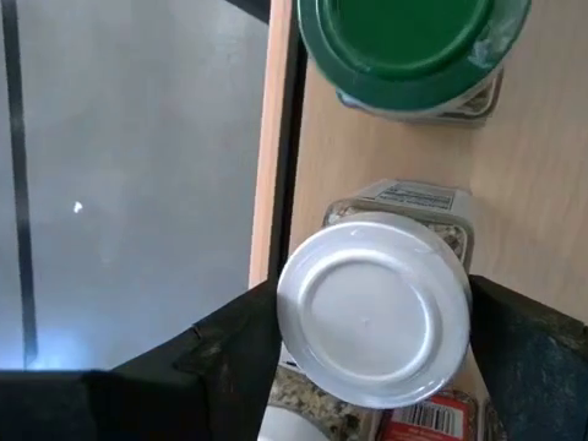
**Question:** Would cropping away the left half of the photo leave the green-lidded jar at pixel column 407, row 54 in it?
**Answer:** Yes

**Question:** The green-lidded jar at pixel column 407, row 54 would fall on which page of a book spread, left or right, if the image is printed mirrored?
**Answer:** Left

